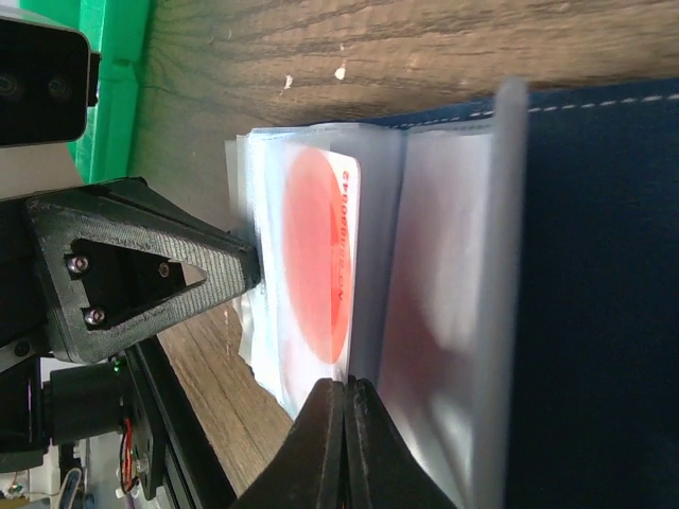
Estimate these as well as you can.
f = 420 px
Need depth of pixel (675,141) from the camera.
That's 0.062 m.
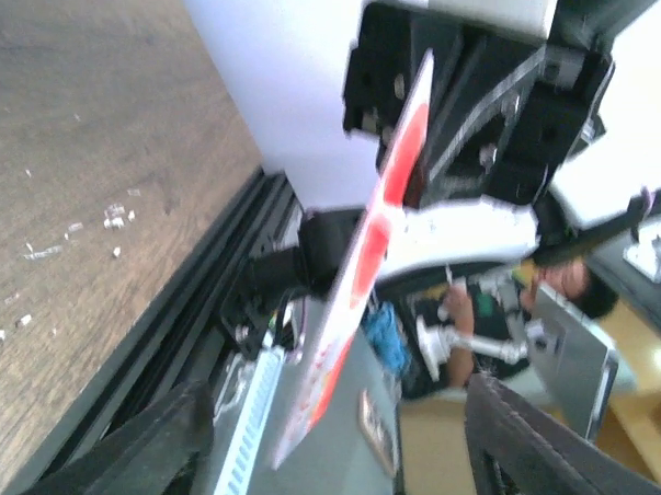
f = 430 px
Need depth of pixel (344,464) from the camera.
That's 0.572 m.
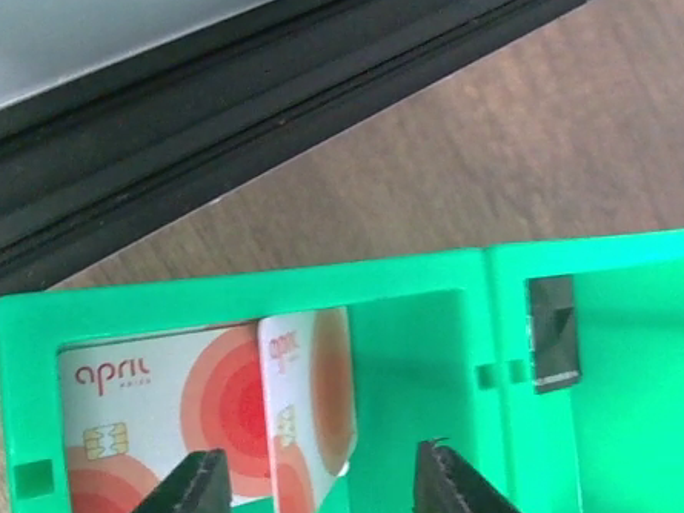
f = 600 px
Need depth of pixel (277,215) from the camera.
That's 0.223 m.
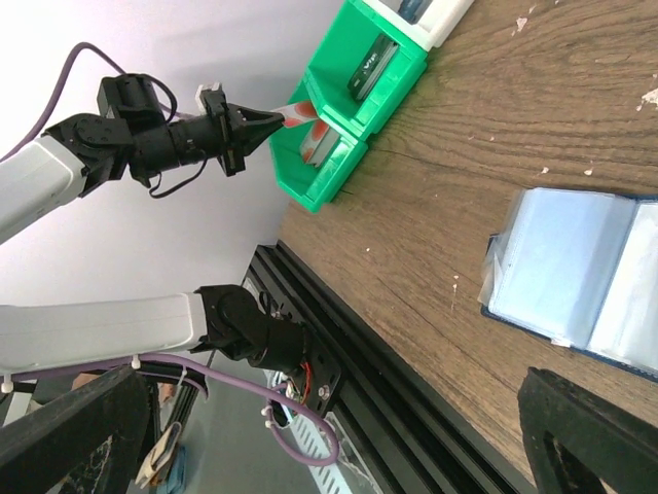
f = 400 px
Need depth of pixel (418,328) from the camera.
That's 0.368 m.
